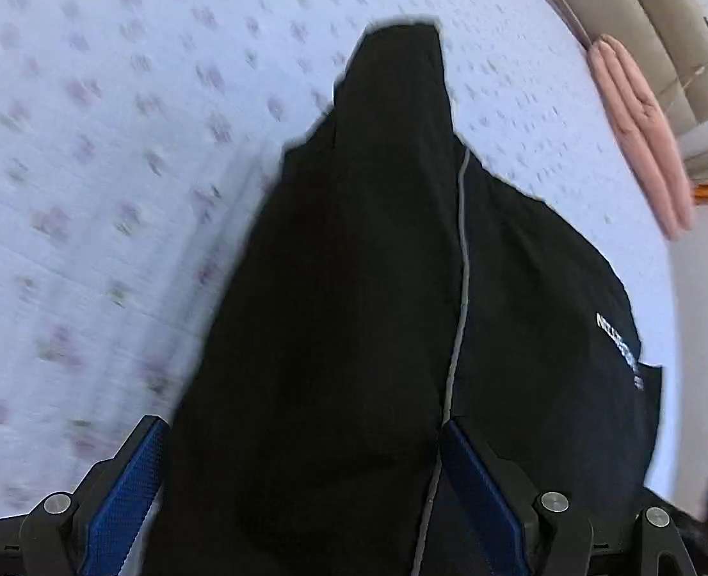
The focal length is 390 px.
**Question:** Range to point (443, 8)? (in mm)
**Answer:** approximately 415 millimetres

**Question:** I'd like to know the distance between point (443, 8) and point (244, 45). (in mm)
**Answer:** approximately 348 millimetres

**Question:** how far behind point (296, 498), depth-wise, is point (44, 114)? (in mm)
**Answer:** approximately 35 millimetres

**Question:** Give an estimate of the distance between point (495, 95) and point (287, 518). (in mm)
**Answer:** approximately 480 millimetres

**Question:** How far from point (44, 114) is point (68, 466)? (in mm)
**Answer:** approximately 166 millimetres

